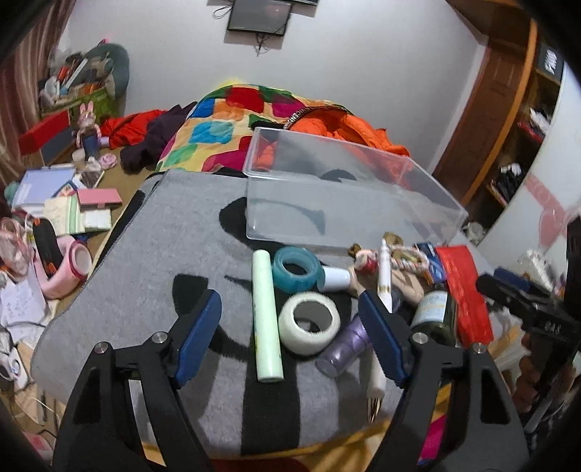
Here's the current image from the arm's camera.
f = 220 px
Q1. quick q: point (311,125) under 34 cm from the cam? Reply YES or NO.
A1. NO

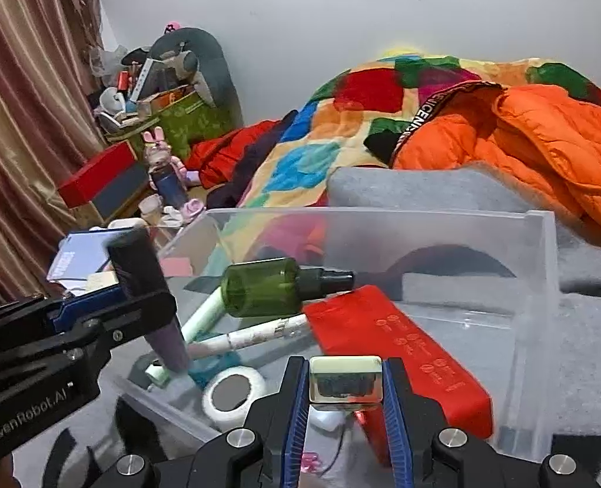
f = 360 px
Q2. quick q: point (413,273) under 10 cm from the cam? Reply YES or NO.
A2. NO

